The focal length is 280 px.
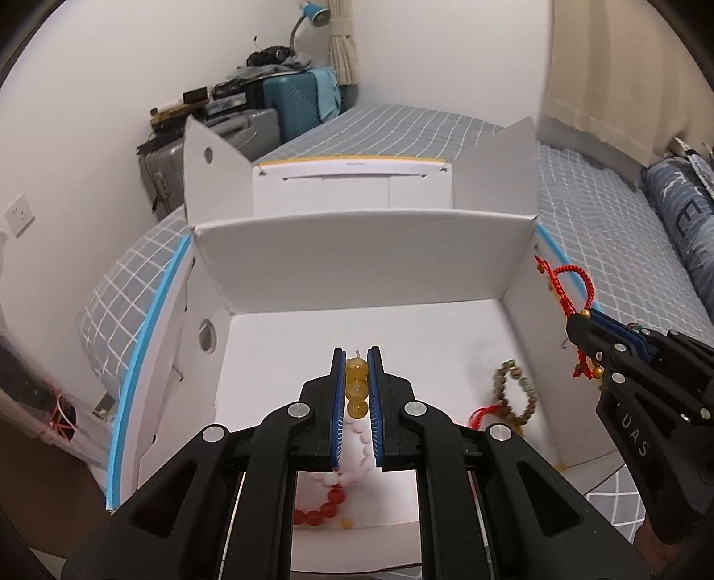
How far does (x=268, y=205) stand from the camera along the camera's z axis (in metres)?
0.421

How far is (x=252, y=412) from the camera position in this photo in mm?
221

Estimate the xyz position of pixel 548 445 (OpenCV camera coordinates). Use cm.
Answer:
(18.7, 14.8, 18.6)

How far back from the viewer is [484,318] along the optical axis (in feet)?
0.957

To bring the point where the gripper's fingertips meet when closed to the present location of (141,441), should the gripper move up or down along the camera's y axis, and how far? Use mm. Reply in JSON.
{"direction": "down", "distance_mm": 56}

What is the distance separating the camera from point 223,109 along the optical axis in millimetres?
662

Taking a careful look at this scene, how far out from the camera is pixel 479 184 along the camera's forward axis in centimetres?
34.3

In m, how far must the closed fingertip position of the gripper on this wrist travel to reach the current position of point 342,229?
0.132

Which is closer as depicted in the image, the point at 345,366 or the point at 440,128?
the point at 345,366

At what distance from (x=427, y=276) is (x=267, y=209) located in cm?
29.1

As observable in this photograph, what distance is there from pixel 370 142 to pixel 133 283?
762 millimetres

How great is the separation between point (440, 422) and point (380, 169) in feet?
1.413

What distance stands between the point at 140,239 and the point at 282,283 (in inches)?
14.81

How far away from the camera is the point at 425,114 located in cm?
94.1

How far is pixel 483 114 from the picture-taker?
0.899 metres

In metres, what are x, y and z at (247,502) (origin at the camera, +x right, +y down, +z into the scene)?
(-0.022, 0.042, 0.040)

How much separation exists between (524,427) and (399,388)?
21.0 cm

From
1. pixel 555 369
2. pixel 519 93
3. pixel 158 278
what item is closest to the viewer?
pixel 555 369

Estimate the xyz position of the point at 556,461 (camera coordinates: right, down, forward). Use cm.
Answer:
(19.3, 16.1, 17.2)

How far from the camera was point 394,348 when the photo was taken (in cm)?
26.9

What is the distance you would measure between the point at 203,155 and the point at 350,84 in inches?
42.10

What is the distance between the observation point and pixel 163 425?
0.139 metres

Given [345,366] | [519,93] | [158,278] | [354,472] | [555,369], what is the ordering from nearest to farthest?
[345,366] < [354,472] < [555,369] < [158,278] < [519,93]

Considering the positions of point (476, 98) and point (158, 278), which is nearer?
point (158, 278)

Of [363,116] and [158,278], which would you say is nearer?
[158,278]

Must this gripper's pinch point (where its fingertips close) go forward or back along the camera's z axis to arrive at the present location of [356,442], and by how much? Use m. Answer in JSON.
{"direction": "forward", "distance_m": 0.073}

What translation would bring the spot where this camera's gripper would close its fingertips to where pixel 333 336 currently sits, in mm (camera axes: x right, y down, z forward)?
(-22, 9, 148)
